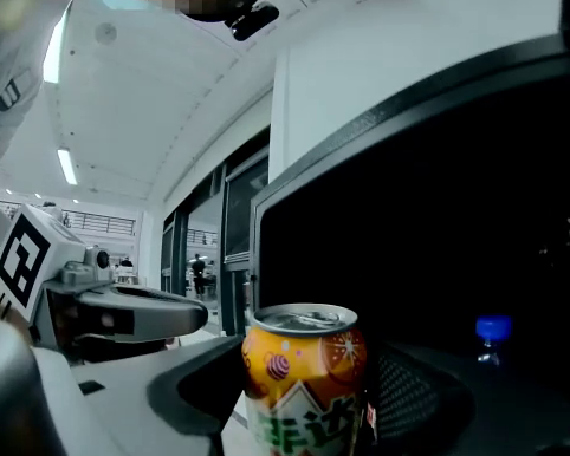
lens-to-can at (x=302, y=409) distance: 5 centimeters
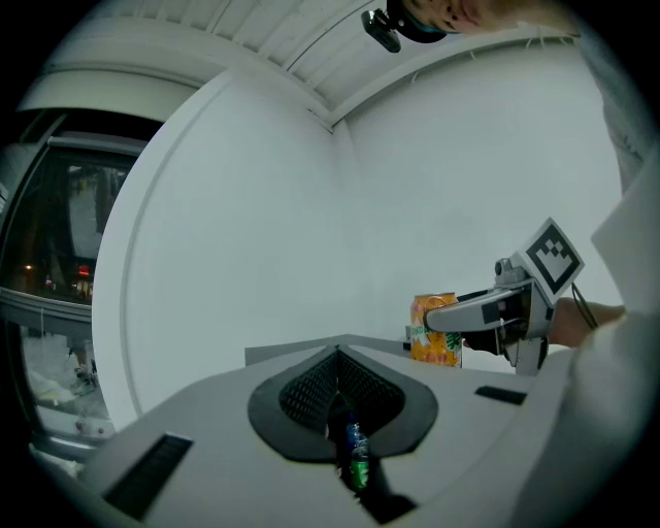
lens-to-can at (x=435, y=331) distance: 15 centimeters
